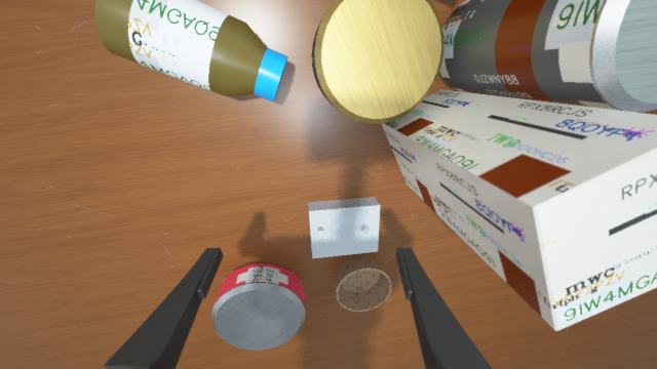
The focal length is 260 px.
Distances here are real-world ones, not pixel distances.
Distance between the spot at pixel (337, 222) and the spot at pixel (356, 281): 8.7 cm
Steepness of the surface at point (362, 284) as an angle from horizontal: 1 deg
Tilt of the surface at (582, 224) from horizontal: 0 deg
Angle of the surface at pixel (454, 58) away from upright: 0 deg
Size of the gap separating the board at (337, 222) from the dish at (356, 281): 1.4 cm
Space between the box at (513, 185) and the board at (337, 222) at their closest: 3.1 cm
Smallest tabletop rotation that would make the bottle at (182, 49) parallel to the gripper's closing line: 23 deg
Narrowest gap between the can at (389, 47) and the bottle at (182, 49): 1.6 cm
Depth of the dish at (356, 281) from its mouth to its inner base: 2.0 cm
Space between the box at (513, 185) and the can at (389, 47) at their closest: 0.5 cm
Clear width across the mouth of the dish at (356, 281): 5.2 cm
